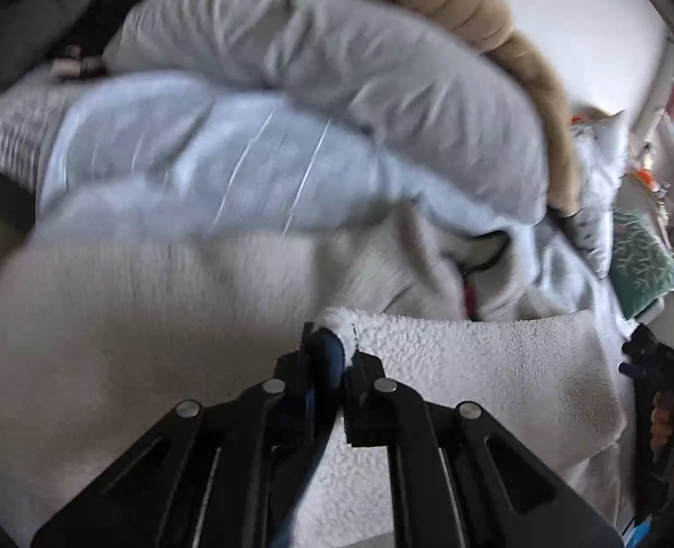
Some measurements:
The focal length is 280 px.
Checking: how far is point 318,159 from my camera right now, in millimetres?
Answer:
301 mm
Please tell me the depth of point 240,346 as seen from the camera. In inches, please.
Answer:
6 in
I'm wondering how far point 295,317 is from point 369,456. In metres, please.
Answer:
0.10 m
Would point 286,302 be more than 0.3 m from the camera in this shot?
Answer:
no
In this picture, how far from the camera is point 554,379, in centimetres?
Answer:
21 cm
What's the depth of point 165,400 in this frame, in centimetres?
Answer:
13 cm
